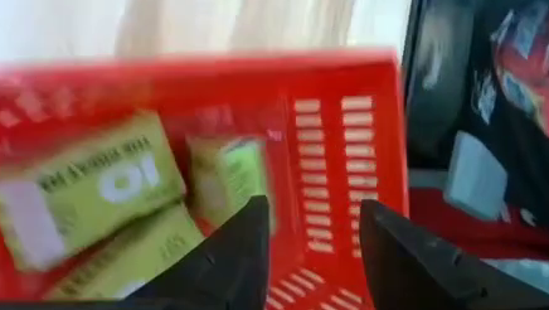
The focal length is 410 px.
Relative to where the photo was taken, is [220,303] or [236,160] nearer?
[220,303]

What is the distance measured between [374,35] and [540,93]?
0.472 metres

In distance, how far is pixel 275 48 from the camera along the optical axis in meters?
0.263

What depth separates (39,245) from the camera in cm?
12.7

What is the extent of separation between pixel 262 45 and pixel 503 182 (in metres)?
0.607

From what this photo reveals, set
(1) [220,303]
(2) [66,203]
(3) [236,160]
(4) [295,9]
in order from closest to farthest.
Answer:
(1) [220,303], (2) [66,203], (3) [236,160], (4) [295,9]

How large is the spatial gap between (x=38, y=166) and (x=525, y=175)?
2.465 feet

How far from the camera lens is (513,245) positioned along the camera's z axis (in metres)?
0.741

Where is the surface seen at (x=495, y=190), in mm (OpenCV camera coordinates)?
(378, 61, 691)

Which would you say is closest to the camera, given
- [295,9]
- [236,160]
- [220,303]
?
[220,303]

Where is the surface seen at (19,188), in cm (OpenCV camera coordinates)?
(-7.6, 1.0, 12.2)

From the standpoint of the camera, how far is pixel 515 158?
685mm

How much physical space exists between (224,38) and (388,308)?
182 mm

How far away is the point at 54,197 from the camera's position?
129 mm

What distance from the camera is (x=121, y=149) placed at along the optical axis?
14.4cm

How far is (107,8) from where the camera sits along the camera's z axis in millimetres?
180

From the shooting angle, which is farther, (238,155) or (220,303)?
(238,155)

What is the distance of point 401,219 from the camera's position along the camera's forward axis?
90 millimetres

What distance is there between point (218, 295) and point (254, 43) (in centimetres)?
20.9

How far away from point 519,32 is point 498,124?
0.165 meters

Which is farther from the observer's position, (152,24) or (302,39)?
(302,39)

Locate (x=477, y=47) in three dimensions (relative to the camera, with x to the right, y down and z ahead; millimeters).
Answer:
(371, -196, 730)

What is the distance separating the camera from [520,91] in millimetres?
673
